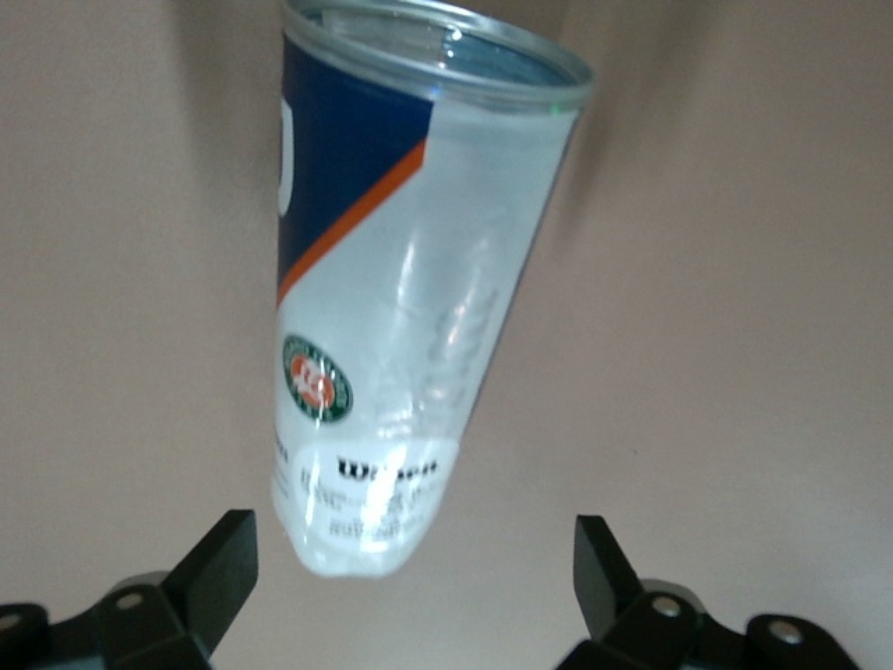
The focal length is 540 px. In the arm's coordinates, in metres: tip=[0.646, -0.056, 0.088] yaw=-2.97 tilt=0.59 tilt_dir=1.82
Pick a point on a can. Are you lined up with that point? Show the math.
Can: pixel (429, 112)
Where the gripper would land: (415, 476)
Offset right in the image ≈ 0.009 m
Offset up in the image ≈ 0.119 m
Image right, in the arm's axes = (cos(yaw), sin(yaw)) = (cos(-2.97), sin(-2.97)) = (-0.985, -0.171)
Image up, in the arm's axes = (-sin(yaw), cos(yaw)) = (0.171, -0.985)
Move = offset right × image right + offset up × image up = 0.009 × (-0.985, -0.171) + 0.119 × (0.171, -0.985) = (0.011, -0.119) m
New position = tip + move = (0.646, -0.056) + (0.011, -0.119) = (0.657, -0.175) m
Length of the move = √(0.011² + (-0.119)²) = 0.120 m
Lined up (within 0.02 m)? 0.120 ≥ 0.02, so no
